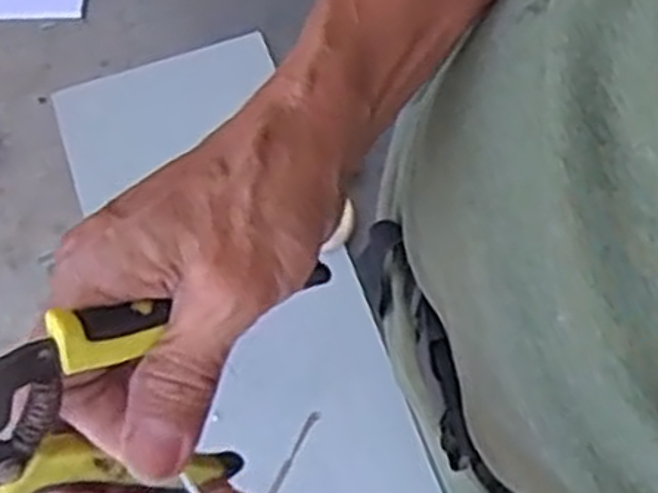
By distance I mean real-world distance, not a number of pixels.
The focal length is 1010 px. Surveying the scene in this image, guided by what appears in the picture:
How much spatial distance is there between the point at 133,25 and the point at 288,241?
15.02 inches

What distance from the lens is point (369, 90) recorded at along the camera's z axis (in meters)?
0.34

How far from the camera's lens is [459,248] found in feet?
1.12

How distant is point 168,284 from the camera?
12.21 inches

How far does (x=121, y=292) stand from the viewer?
30.6cm

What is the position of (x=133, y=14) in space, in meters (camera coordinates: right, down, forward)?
(-0.128, -0.152, 0.647)

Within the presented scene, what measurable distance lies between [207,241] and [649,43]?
5.55 inches

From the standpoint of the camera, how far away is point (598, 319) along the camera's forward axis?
29.0cm

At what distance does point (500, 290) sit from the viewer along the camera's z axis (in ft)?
1.07

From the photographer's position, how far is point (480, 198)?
1.085 ft

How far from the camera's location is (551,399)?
1.039 feet

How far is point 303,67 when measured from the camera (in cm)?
32.7

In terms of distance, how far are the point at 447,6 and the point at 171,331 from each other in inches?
5.95

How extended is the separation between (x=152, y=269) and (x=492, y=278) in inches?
4.27

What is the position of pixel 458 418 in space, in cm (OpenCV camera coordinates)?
(4.6, 6.1, 37.0)

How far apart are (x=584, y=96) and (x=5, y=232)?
0.40m

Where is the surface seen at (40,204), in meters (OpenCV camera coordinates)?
(-0.171, -0.026, 0.600)
